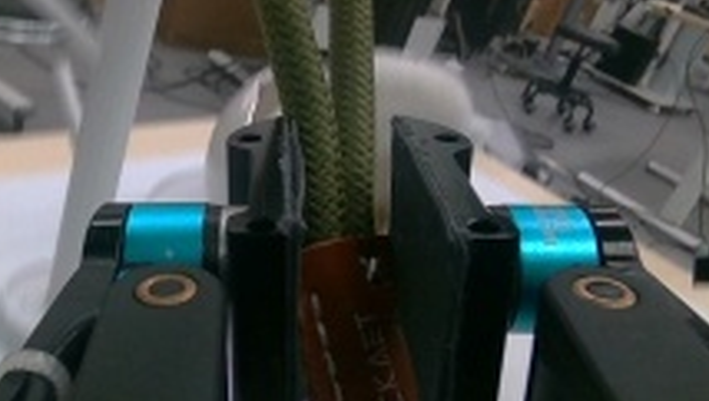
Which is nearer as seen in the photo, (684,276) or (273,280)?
(273,280)

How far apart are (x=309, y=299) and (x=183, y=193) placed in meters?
0.350

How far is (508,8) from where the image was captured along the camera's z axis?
4.020 m

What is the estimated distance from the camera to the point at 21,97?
5.773ft

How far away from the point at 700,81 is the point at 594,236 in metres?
4.722

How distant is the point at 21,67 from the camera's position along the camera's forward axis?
79.10 inches

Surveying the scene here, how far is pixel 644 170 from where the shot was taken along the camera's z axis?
3434 millimetres

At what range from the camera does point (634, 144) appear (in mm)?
3783

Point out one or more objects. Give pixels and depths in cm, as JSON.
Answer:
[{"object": "brown leather tag", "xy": [372, 392], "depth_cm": 9.9}, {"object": "post", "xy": [130, 28], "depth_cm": 24.8}]

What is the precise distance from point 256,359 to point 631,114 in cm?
462.9

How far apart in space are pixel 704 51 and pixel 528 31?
39.70 inches

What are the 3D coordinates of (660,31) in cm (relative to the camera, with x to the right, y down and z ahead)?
(176.1, -98.5, 433.5)

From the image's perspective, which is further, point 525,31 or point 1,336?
point 525,31

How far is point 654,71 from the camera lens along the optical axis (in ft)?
14.452

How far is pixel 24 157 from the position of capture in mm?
433

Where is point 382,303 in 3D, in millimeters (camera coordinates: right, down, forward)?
(4, 14, 102)

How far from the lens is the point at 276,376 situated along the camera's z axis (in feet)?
0.284

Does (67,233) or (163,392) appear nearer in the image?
(163,392)
